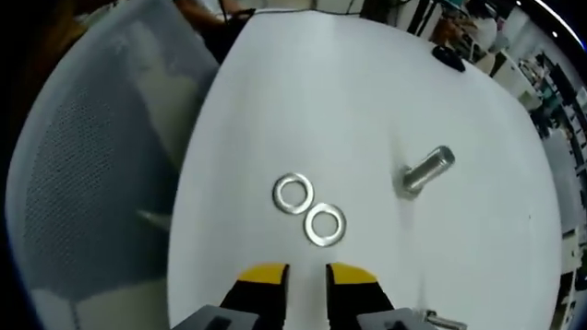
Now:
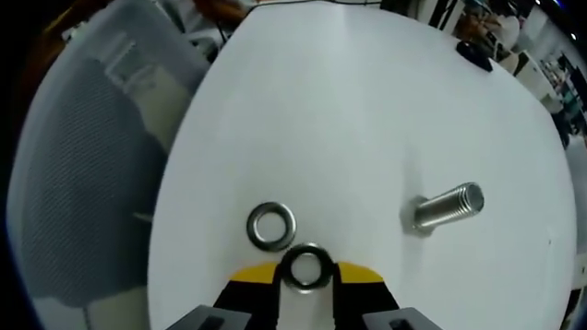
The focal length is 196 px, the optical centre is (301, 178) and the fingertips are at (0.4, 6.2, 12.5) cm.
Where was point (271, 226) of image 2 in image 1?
[293, 193]
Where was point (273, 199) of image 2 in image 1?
[292, 172]
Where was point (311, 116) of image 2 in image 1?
[314, 109]
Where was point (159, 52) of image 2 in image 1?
[176, 49]
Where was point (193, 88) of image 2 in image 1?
[204, 85]
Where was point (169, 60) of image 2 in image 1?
[184, 58]
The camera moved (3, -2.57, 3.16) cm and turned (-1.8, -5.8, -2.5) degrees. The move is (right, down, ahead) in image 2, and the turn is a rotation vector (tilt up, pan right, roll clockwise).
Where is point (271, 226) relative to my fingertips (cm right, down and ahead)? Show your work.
Match in image 1: (293, 193)
Lens distortion: small
Without the rotation = (293, 193) rotated by (1.8, 5.8, 2.5) degrees = (312, 187)
Parallax in x = 312 − 271 = 41 px
Pixels from centre = 312 − 301 = 11 px
Depth = (focal length × move right − pixels from centre × move ahead) ÷ parallax = (196 × 3 − 11 × 3.16) ÷ 41 = (588 − 34.76) ÷ 41 = 553.24 ÷ 41 = 13.5 cm
Right of the camera = (x − centre x) × depth ÷ focal length = (271 − 301) × 13.5 ÷ 196 = -2.1 cm
Down from the camera = (y − centre y) × depth ÷ focal length = (226 − 178) × 13.5 ÷ 196 = 3.3 cm
Offset = (right, down, depth) − fingertips = (-2.1, 3.3, 13.5) − (0.4, 6.2, 12.5) = (-2.5, -2.9, 1.0) cm
Between the fingers? no
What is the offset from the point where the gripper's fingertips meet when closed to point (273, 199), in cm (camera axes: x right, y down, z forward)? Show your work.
Match in image 1: (292, 172)
Lens distortion: small
Without the rotation = (292, 172) rotated by (1.8, 5.8, 2.5) degrees = (312, 166)
Parallax in x = 312 − 273 = 39 px
Pixels from centre = 312 − 301 = 11 px
Depth = (focal length × move right − pixels from centre × move ahead) ÷ parallax = (196 × 3 − 11 × 3.16) ÷ 39 = (588 − 34.76) ÷ 39 = 553.24 ÷ 39 = 14.2 cm
Right of the camera = (x − centre x) × depth ÷ focal length = (273 − 301) × 14.2 ÷ 196 = -2.0 cm
Down from the camera = (y − centre y) × depth ÷ focal length = (199 − 178) × 14.2 ÷ 196 = 1.5 cm
Offset = (right, down, depth) − fingertips = (-2.0, 1.5, 14.2) − (0.4, 6.2, 12.5) = (-2.4, -4.7, 1.7) cm
Between the fingers? no
